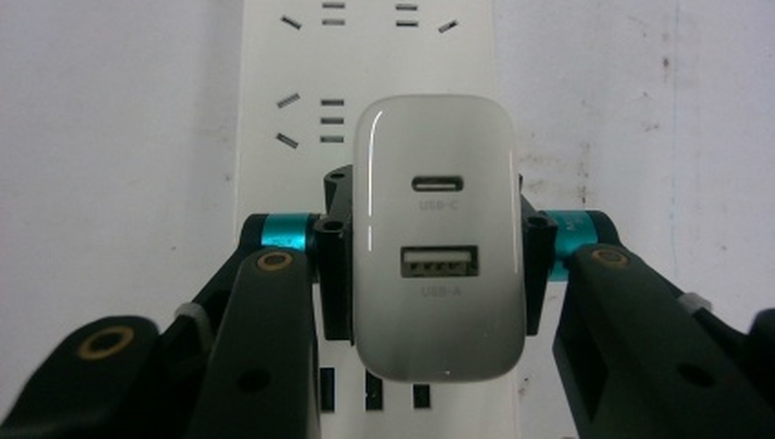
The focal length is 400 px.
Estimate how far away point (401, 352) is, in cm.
8.0
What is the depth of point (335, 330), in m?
0.093
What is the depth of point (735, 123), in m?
0.172
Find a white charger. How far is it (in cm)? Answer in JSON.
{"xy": [437, 235], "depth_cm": 8.1}
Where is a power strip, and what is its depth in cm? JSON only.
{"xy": [340, 53], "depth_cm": 13.3}
